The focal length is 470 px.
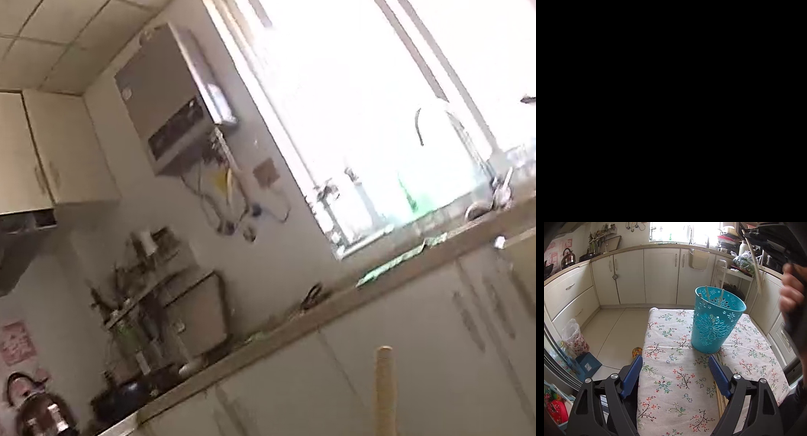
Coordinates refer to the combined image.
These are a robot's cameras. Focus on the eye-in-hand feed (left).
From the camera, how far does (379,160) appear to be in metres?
1.607

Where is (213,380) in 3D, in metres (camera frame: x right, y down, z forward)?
(-0.163, 0.434, 1.240)

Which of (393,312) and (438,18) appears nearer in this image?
(393,312)

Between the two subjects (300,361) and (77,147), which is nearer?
(300,361)

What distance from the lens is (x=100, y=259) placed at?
2133mm

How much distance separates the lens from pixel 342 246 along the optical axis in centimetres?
165.9

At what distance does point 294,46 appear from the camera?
179.4 cm

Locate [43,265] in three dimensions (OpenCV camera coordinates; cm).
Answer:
(-108.0, 15.3, 206.2)

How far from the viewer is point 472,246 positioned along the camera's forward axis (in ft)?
2.952

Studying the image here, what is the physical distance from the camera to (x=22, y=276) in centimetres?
195.1

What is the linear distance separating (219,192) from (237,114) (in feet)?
0.995

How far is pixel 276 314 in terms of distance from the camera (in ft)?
5.670

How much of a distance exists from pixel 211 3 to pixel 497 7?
115.3 centimetres

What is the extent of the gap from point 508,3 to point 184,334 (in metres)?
1.698

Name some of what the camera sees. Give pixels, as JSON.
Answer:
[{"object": "single wooden chopstick", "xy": [384, 398]}]

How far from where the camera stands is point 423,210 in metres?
1.513

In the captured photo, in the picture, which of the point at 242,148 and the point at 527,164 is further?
the point at 242,148

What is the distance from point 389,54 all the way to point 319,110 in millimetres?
330
